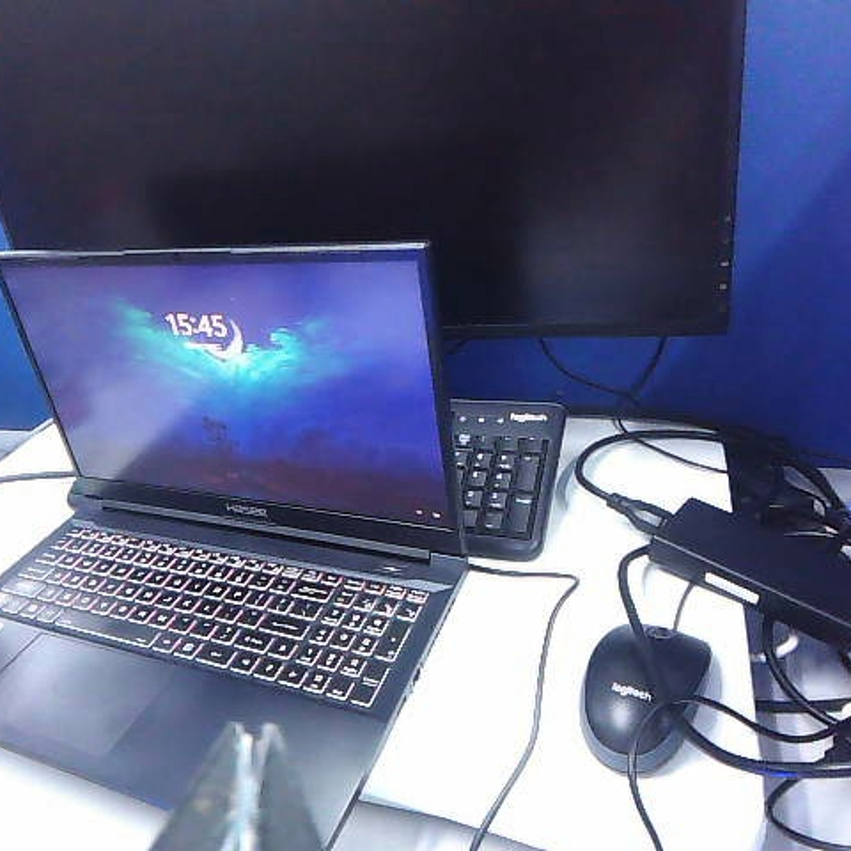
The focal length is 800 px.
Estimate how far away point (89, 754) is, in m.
0.478
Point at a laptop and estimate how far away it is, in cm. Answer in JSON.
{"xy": [254, 568], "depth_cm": 61.3}
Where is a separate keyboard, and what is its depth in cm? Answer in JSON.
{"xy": [506, 442], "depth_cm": 66.0}
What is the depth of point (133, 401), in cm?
63.9
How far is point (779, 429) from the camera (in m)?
0.745
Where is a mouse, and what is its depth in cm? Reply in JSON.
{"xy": [617, 699], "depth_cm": 43.2}
